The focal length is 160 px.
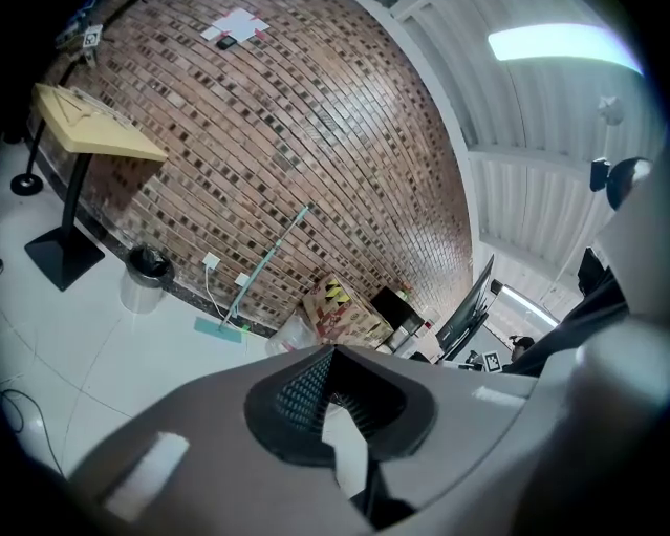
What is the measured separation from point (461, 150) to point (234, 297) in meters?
2.487

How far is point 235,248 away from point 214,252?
5.32 inches

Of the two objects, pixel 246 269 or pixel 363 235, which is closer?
pixel 246 269

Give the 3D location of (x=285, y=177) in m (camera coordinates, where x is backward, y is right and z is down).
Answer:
(-0.801, -0.279, -0.512)

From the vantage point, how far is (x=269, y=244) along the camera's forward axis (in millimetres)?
943

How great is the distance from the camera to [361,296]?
135.5 centimetres

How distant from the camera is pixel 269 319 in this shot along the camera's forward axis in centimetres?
120.2

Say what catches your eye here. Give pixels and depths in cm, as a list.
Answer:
- mop (259,269): 91.2 cm

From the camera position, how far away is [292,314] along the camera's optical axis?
126.1 centimetres

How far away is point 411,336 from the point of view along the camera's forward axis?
1407 millimetres

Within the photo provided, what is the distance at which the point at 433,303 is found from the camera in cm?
227.0

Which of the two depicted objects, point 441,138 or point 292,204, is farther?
point 441,138

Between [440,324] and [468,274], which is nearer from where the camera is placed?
[468,274]

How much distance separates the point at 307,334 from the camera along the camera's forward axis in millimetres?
1043

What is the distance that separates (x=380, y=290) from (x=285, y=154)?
1.381 m

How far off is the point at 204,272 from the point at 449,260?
2.612 meters

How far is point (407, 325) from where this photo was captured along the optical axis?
1265mm

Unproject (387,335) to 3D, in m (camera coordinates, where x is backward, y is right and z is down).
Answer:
(-1.144, 0.408, 0.524)
